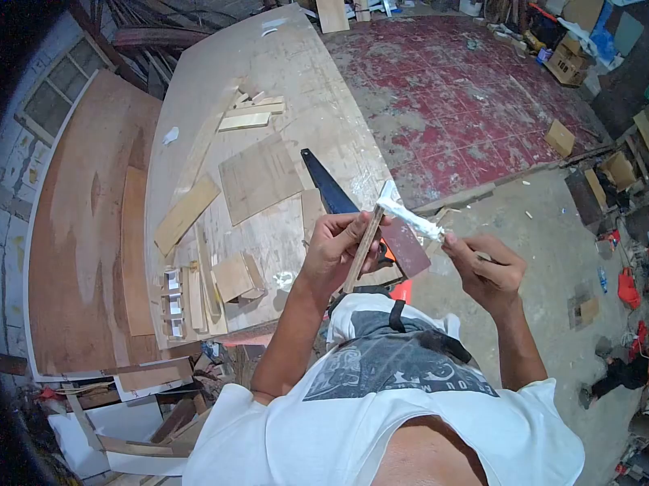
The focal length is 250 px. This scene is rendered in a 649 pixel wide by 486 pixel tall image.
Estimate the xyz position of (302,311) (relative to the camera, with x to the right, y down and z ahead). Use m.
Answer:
(-0.031, 0.091, 0.323)

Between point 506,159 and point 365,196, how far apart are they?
4.319 feet

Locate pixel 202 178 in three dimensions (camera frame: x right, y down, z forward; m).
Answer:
(-0.546, -0.281, 0.985)

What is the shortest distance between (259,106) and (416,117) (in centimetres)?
110.6

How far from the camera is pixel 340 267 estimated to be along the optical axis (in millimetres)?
322

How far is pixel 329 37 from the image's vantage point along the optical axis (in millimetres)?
1925

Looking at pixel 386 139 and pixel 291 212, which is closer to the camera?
pixel 291 212

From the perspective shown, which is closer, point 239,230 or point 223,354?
point 239,230

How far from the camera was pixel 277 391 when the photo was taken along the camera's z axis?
33.9 cm

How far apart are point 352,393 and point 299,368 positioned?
5.04 inches

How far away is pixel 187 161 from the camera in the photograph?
3.334 ft

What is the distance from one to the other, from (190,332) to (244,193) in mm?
556

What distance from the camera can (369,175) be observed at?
33.52 inches

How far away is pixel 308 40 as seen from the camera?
1.157 metres

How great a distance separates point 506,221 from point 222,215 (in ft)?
5.498

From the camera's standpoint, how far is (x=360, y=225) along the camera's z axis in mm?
270

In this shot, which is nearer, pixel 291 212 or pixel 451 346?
pixel 451 346

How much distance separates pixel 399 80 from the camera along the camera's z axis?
5.407ft

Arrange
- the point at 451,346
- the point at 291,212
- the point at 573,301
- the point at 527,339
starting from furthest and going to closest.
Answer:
the point at 573,301 > the point at 291,212 > the point at 451,346 > the point at 527,339

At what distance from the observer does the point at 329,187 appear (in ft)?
2.820

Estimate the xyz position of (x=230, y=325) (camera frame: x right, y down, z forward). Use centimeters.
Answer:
(-34.1, 28.4, 80.5)

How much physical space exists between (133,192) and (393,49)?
2.429 metres

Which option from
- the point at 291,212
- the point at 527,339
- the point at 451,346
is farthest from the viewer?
the point at 291,212
